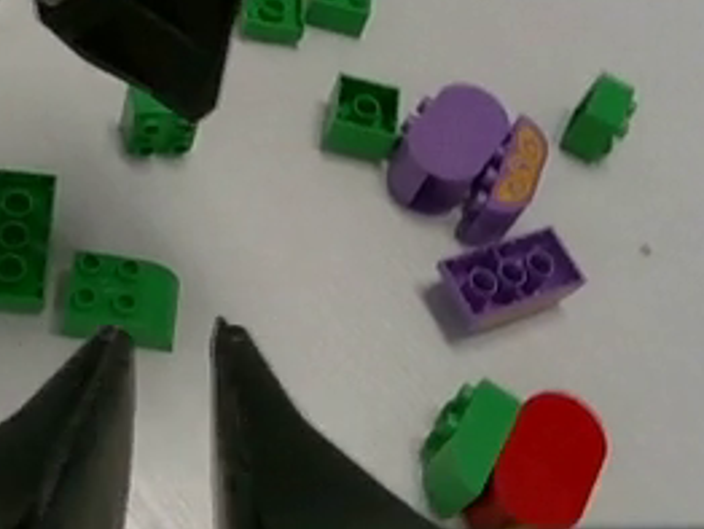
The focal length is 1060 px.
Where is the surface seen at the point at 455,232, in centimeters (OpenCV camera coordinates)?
(4.8, -1.6, 51.5)

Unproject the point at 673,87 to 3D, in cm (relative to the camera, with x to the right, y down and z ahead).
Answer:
(17.8, -10.0, 61.2)

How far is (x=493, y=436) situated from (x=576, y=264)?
0.426 feet

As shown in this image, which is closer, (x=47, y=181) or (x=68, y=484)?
(x=68, y=484)

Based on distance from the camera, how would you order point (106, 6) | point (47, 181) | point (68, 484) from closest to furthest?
point (68, 484) < point (106, 6) < point (47, 181)

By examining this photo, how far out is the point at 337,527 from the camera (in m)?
0.082

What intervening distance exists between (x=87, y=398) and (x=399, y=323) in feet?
1.222

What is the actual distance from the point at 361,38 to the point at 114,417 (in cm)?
46.4

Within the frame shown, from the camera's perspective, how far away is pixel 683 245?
55.3cm

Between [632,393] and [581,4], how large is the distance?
24.6cm

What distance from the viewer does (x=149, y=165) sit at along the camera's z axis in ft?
1.585

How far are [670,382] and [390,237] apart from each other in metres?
0.144

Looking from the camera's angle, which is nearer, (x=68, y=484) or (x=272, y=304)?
(x=68, y=484)

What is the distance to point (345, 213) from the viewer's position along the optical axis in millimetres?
502

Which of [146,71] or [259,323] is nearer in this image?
[146,71]

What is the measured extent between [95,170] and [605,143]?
0.842 ft

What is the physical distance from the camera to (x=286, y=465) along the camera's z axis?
96mm

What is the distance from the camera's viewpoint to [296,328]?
46.3cm

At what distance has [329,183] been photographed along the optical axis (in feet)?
1.667

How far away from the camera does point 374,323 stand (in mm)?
476

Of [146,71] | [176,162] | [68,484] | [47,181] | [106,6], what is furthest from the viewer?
[176,162]

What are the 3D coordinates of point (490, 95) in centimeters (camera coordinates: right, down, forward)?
(6.6, -8.3, 52.3)

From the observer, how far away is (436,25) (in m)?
0.584
